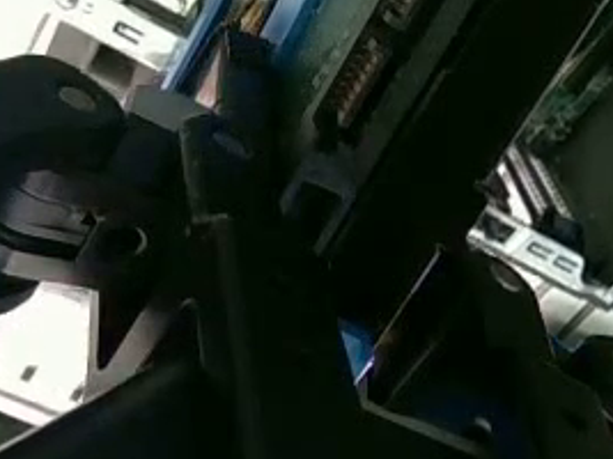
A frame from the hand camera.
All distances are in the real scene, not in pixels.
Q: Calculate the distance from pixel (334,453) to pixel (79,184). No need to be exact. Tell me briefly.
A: About 49mm apart.
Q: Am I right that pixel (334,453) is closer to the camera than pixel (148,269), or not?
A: Yes
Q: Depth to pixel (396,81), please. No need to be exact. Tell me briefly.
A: I'd estimate 117mm.
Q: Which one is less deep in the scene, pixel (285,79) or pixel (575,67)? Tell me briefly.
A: Pixel (285,79), by the look of it.
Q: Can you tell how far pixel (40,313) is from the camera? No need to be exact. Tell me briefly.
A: Close to 637mm.
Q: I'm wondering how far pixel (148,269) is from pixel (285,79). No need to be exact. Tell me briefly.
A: I'd say 44mm.
